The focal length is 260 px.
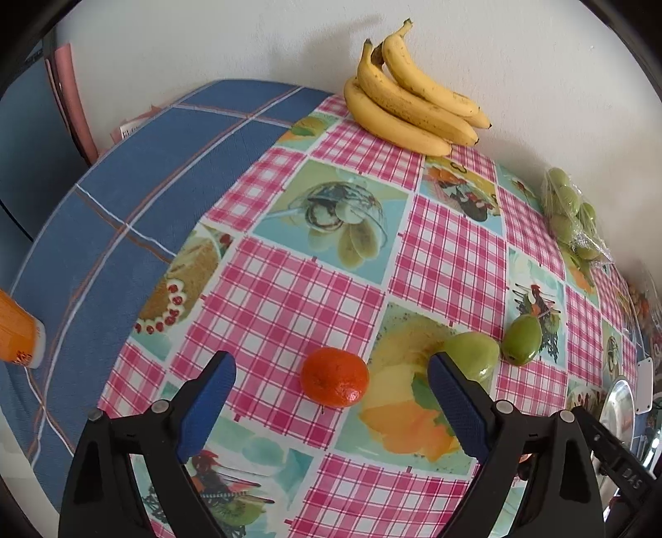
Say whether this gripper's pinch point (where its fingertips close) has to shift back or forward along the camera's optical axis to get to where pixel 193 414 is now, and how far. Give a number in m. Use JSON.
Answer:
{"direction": "back", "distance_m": 0.063}

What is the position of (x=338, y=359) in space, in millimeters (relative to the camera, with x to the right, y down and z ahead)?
(5, 41, 135)

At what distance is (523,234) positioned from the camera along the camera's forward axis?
0.838 ft

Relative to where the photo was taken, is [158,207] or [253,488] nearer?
[253,488]

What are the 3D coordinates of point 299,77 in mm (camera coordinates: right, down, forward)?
(-55, -378, 349)

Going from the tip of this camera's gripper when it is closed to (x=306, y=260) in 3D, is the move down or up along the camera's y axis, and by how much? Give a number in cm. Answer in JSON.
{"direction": "up", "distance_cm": 5.4}

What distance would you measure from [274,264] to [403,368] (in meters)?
0.125

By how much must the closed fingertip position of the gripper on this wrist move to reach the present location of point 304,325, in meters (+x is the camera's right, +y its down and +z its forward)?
(-0.018, -0.006, 0.046)

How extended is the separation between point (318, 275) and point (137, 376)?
0.164 meters

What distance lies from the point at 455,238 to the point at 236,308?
0.212 meters

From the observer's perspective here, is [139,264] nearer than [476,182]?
Yes

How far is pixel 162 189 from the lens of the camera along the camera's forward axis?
218 mm

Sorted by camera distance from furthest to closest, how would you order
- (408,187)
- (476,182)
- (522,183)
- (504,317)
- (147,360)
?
(522,183), (476,182), (408,187), (504,317), (147,360)

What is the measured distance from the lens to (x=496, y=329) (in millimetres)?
195

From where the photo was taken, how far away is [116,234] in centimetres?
18.7

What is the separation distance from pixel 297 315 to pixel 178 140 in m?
0.298

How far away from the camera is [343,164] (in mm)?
257

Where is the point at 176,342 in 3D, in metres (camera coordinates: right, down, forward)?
(-0.111, 0.042, 0.158)

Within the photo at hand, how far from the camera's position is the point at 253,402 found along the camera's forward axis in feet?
0.488

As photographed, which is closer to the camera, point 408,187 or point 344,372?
point 344,372

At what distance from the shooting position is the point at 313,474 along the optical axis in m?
0.131

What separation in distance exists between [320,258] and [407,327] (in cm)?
8.7

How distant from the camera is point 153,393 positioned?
13.8 cm

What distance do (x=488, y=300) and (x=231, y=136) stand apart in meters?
0.348

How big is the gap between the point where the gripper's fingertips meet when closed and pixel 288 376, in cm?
4.8

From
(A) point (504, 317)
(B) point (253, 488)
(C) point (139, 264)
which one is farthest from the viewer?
(A) point (504, 317)

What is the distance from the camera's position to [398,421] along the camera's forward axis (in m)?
0.154
